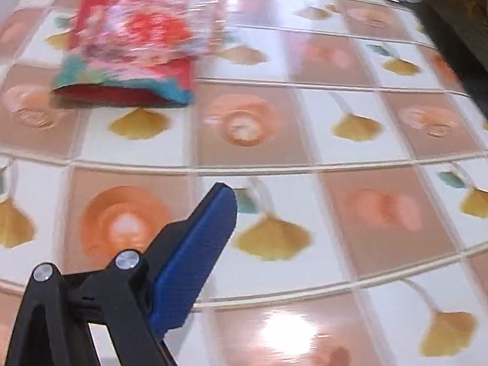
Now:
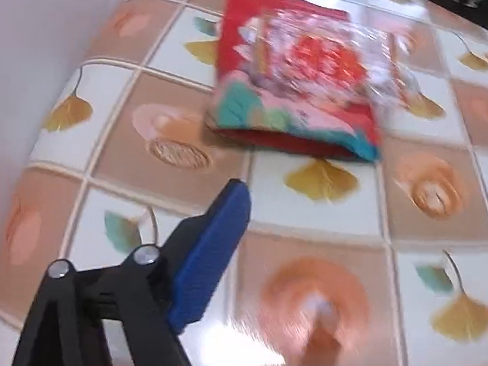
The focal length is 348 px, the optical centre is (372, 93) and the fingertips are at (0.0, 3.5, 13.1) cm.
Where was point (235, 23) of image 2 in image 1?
[83, 15]
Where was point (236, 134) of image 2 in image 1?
[69, 93]
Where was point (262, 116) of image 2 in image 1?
[85, 76]
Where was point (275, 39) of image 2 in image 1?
[112, 20]
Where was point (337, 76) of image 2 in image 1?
[164, 40]
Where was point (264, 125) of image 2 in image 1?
[84, 82]
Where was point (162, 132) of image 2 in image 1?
[23, 104]
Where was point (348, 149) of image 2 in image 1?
[157, 94]
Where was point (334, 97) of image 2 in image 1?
[155, 56]
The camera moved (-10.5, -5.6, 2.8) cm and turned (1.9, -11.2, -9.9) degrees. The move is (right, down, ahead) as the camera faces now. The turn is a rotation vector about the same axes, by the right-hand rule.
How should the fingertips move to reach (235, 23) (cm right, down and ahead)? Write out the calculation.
Match in image 1: (83, 15)
Lens distortion: too large to triangulate
Depth by eye ~ 30.6 cm
Right of the camera ~ -12.9 cm
Down from the camera ~ -6.6 cm
From the fingertips = (right, down, depth) - fingertips = (-12.9, -6.6, 30.6) - (0.0, 3.5, 13.1) = (-12.9, -10.1, 17.5) cm
Between the fingers? no
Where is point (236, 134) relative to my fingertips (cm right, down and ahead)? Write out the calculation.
Match in image 1: (69, 93)
Lens distortion: too large to triangulate
Depth by eye ~ 21.2 cm
Right of the camera ~ -8.8 cm
Down from the camera ~ 2.6 cm
From the fingertips = (right, down, depth) - fingertips = (-8.8, 2.6, 21.2) - (0.0, 3.5, 13.1) = (-8.8, -0.9, 8.1) cm
Between the fingers? no
